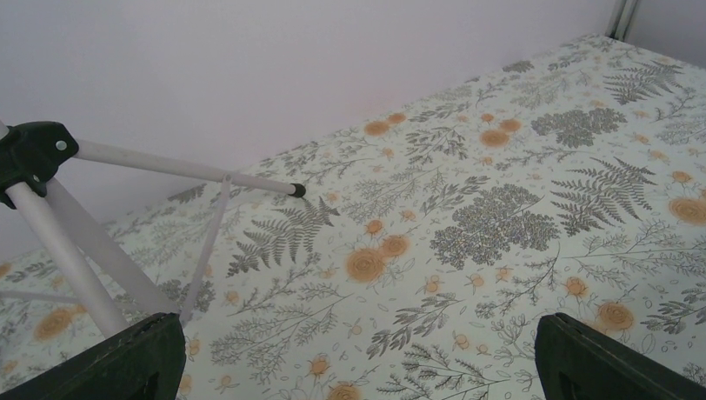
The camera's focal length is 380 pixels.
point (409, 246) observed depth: 432 mm
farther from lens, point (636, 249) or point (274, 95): Point (274, 95)
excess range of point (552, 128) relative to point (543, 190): 82 mm
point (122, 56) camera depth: 432 mm
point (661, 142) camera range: 490 mm
